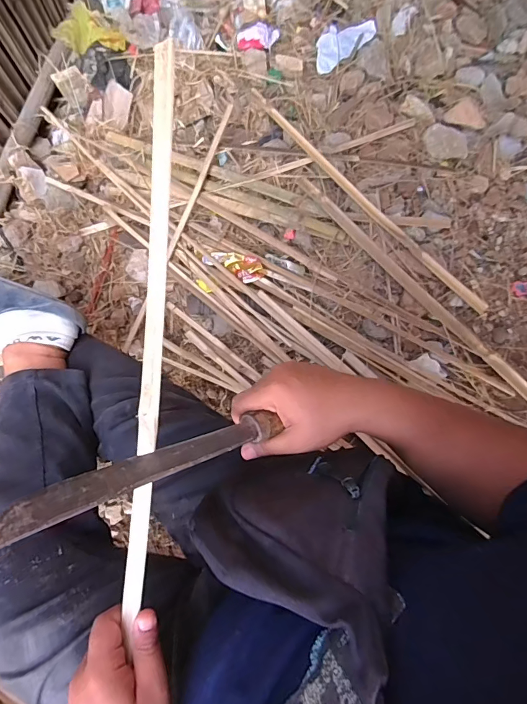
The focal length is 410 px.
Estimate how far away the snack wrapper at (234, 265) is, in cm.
88.8
